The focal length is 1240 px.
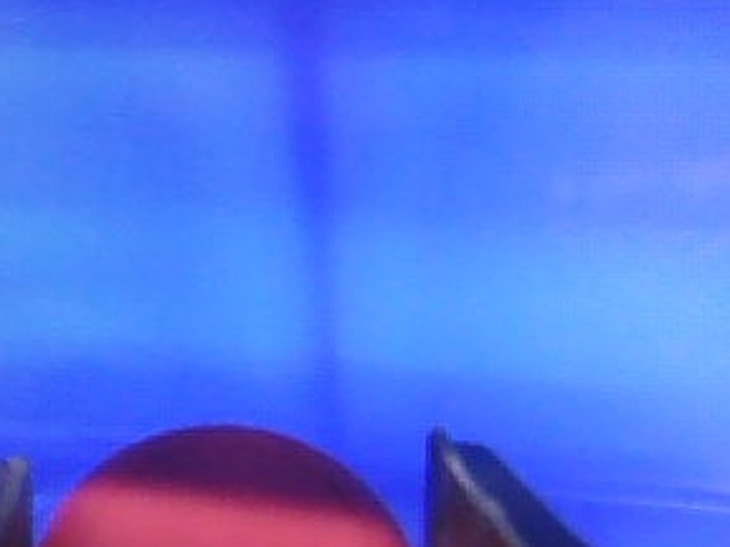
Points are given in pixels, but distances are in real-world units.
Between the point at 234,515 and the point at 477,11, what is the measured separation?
0.049 m

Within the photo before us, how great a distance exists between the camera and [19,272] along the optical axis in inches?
4.76

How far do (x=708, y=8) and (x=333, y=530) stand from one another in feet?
0.175

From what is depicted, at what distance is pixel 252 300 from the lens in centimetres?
12.3

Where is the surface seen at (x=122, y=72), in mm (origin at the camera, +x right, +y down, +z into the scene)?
(-17, -14, 87)

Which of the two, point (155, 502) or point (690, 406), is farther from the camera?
point (690, 406)

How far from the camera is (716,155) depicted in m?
0.095

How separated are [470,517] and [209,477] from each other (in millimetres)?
23

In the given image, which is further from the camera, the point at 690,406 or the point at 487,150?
the point at 690,406

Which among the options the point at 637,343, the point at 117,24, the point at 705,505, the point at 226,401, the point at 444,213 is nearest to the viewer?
the point at 117,24

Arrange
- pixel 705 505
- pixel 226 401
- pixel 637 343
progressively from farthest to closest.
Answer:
pixel 705 505, pixel 226 401, pixel 637 343

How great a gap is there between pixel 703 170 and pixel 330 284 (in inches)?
1.46

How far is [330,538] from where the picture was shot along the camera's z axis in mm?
107

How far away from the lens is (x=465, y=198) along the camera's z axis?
102mm

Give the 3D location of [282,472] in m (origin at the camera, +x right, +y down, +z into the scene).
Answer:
(-0.007, 0.018, 0.112)

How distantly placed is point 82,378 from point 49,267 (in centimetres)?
3.3

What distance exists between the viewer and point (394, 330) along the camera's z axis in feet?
0.420

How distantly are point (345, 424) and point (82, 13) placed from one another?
0.087m

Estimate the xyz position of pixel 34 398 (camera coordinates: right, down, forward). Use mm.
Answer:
(-43, 17, 160)

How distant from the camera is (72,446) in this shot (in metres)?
0.180

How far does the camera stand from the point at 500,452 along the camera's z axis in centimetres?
16.4

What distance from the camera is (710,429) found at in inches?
5.92

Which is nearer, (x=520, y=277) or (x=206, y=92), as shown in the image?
(x=206, y=92)
